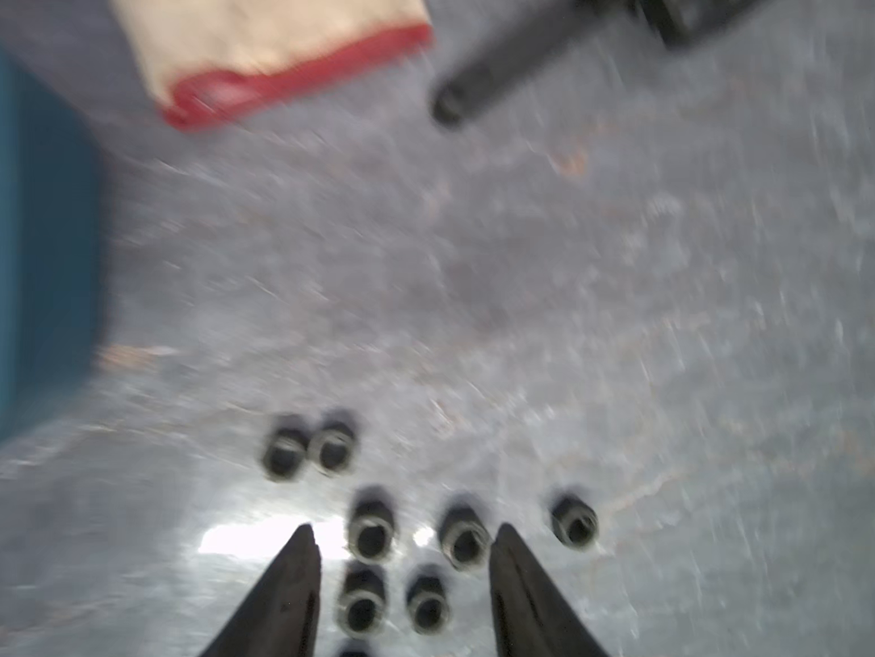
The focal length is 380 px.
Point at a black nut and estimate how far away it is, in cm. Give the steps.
Location: (574, 519)
Endpoints: (558, 538), (589, 507)
Span in pixels = sqrt((589 - 558)**2 + (538 - 507)**2) = 44 px
Physical span ~ 2.2 cm
Distance = focal length * physical span / span in pixels = 380 * 2.2 / 44 = 19.0 cm
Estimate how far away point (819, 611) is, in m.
0.234
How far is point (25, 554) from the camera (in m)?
0.173
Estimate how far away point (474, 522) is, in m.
0.193
